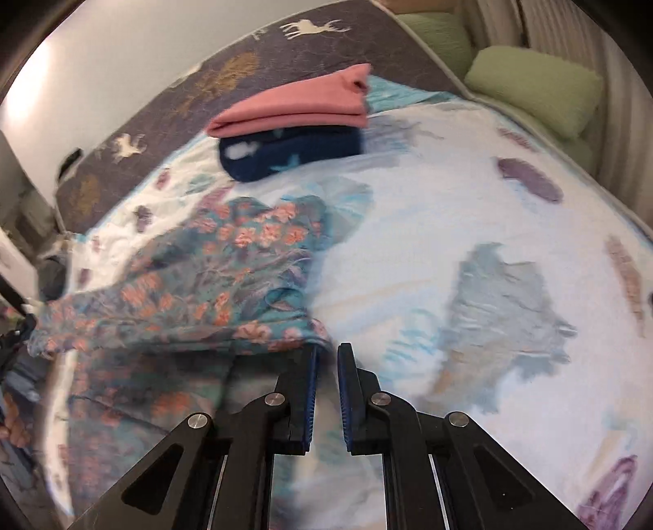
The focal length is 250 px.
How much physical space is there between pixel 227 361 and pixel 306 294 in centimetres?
6.5

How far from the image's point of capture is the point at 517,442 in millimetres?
75

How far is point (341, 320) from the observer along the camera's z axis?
14.3cm

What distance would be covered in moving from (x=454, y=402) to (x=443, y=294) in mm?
63

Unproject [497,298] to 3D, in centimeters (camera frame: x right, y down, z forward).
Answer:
(10.0, 0.7, 12.6)

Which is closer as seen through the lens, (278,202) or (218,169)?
(278,202)

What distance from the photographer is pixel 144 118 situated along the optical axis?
28.66 inches

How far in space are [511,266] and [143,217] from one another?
0.908 metres

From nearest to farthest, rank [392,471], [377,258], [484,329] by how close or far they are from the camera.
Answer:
[392,471] → [484,329] → [377,258]

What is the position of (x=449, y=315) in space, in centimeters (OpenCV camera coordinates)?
(6.6, 1.6, 12.8)

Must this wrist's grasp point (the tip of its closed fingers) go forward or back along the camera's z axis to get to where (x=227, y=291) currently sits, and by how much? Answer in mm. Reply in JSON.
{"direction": "forward", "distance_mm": 42}

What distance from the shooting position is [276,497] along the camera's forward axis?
86 millimetres

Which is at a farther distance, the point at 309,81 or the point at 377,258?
the point at 309,81

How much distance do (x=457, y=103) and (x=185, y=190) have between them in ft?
2.498

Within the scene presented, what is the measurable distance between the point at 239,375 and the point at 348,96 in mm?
300

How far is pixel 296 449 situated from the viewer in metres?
0.064

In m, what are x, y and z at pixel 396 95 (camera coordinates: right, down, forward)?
(0.195, -0.550, 0.553)

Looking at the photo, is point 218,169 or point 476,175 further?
point 218,169

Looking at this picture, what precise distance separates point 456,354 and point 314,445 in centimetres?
8.3

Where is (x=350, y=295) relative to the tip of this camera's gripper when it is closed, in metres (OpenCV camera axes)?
(0.012, -0.031, 0.023)

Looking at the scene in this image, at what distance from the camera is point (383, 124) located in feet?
1.163

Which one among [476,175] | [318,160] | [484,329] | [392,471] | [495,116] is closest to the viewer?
[392,471]

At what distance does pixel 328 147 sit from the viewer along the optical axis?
0.884ft

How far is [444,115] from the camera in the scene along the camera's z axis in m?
0.377

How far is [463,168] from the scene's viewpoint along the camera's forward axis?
23.3 cm

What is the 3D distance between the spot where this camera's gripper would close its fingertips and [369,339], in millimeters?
22

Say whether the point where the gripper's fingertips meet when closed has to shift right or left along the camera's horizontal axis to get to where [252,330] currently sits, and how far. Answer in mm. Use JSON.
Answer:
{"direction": "left", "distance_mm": 42}
